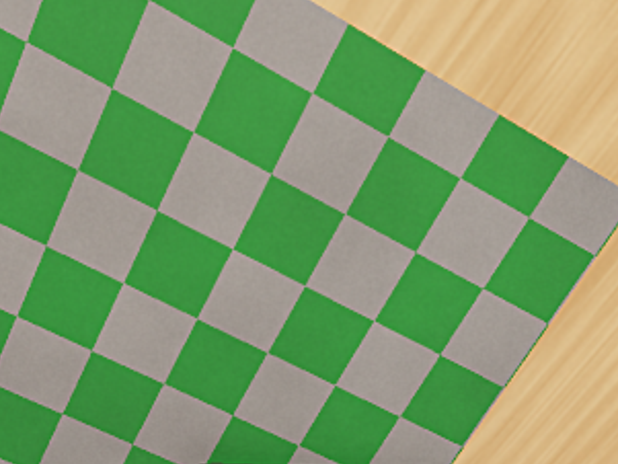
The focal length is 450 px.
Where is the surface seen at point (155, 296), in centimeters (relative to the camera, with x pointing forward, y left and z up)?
(10.4, 3.7, -1.6)

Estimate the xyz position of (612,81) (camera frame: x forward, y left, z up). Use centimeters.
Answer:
(10.9, -6.6, 3.2)

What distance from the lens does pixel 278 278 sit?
107 millimetres

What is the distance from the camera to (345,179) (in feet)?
0.345

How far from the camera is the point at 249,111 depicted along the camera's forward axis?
101mm

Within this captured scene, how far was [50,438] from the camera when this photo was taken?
0.106 metres

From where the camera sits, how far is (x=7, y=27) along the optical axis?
3.70 inches

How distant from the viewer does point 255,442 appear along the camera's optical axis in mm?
112

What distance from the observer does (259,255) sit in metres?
0.105

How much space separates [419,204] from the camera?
0.353ft

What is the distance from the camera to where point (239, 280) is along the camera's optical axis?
0.347ft
